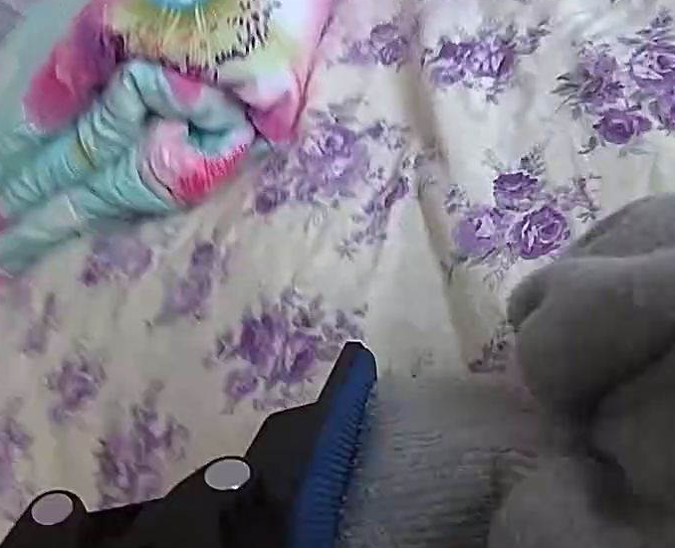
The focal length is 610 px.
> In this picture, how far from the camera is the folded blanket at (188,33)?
approx. 0.275 metres
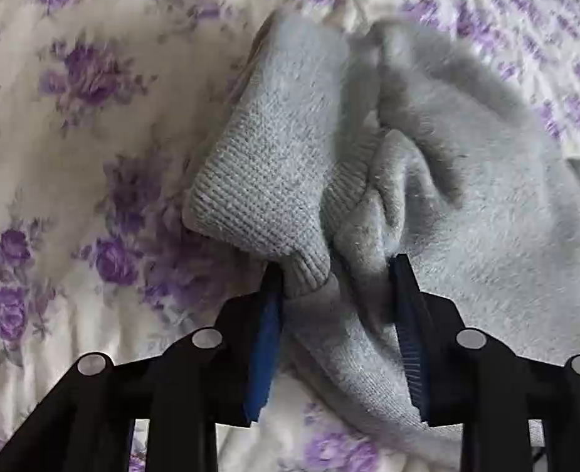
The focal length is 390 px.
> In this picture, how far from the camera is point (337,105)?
approx. 0.122 metres
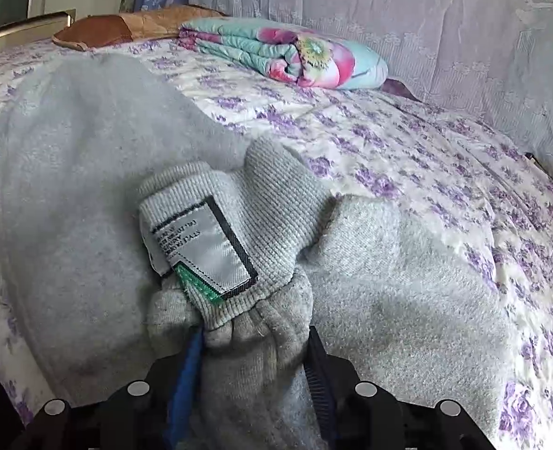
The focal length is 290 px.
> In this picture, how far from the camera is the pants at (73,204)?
approx. 0.149 metres
